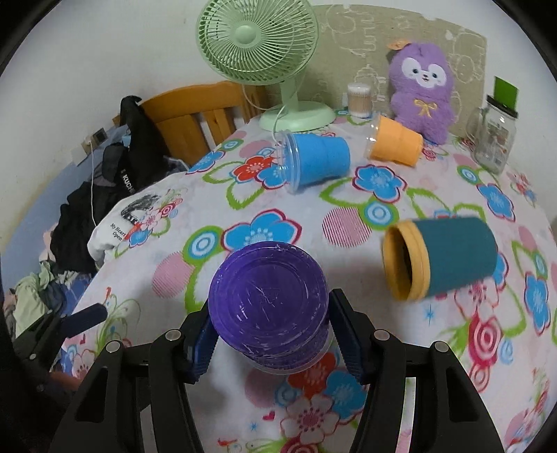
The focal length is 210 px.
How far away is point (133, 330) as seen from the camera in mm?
179

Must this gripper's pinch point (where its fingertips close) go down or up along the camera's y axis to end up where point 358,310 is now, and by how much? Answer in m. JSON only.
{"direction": "down", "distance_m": 0.023}

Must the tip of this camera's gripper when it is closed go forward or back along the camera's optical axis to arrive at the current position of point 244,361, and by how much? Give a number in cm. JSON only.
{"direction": "forward", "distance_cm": 2.2}

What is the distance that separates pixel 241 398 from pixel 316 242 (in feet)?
0.526

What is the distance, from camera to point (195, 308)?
0.620 ft

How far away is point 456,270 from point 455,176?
22.5 cm

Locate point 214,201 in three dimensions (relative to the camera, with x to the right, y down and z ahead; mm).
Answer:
(-86, -51, 286)

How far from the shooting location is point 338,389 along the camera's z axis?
0.124m

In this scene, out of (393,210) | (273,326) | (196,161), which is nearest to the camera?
(273,326)

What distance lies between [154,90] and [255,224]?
83.5cm

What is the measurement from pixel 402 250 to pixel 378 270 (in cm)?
3.0

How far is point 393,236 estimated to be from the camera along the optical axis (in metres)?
0.168

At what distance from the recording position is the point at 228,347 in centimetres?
16.0

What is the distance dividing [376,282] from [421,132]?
1.109 ft

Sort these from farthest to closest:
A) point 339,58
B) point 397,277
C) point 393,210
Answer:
1. point 339,58
2. point 393,210
3. point 397,277

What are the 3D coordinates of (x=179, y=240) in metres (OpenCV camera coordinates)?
(-0.124, 0.002, 0.251)

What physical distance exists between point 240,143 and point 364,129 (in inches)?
9.88

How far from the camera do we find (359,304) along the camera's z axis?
0.540ft

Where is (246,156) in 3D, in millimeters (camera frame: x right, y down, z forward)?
(-53, -142, 351)

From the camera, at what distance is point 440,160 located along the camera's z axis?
0.269 meters

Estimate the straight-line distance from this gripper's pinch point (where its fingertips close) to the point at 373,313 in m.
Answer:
0.087

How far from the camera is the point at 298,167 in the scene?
22.5 centimetres

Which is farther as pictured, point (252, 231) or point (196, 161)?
point (196, 161)

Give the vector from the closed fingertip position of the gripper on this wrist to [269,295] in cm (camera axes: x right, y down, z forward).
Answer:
(-0.4, -1.3, -4.1)

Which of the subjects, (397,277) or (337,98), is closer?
(397,277)

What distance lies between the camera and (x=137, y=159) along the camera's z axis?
2.206 feet

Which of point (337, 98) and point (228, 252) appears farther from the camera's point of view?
point (337, 98)
